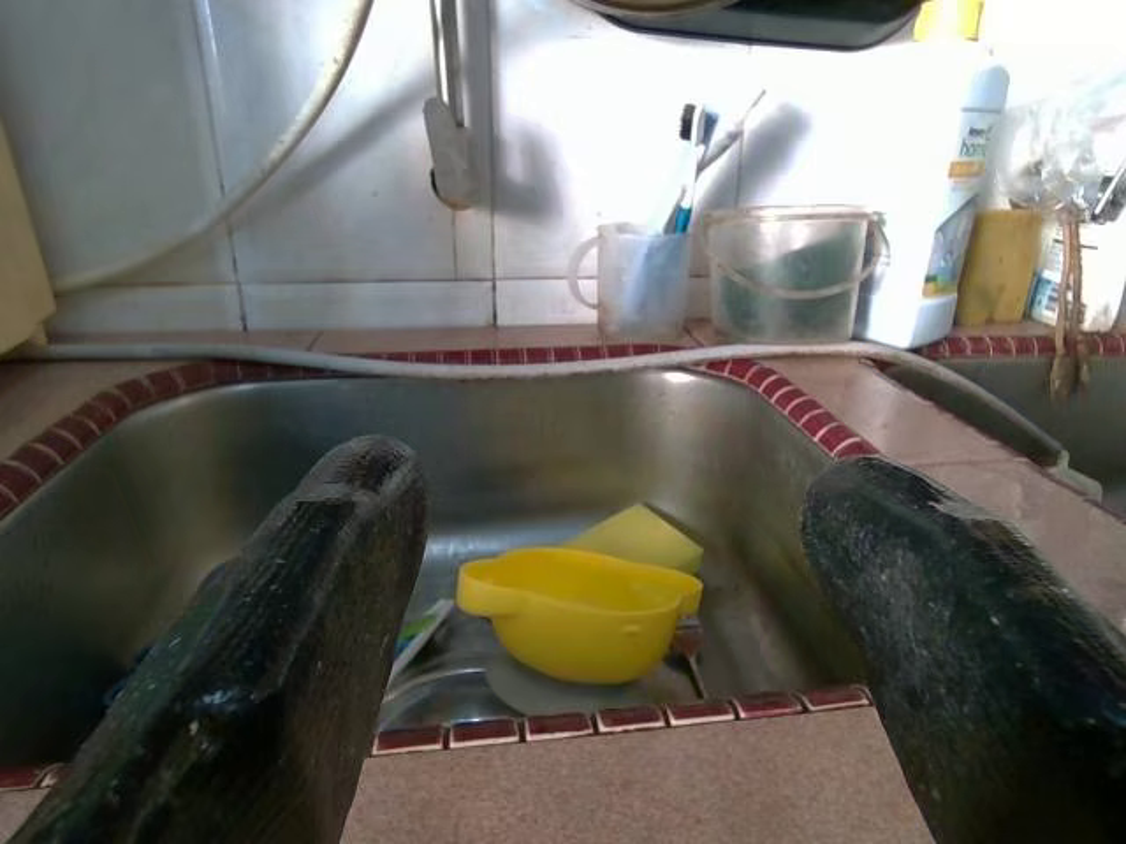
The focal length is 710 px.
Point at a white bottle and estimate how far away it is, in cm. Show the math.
Position in the image: (943, 127)
Edge pixels: (891, 343), (963, 44)
Span in pixels = √((963 − 891)² + (343 − 44)²) = 308 px
Real span ≈ 19.7 cm
Depth = focal length × real span ÷ span in pixels = 710 × 19.7 ÷ 308 = 45.4 cm
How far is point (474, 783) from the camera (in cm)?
17.2
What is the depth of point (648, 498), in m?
0.53
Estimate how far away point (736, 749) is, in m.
0.18
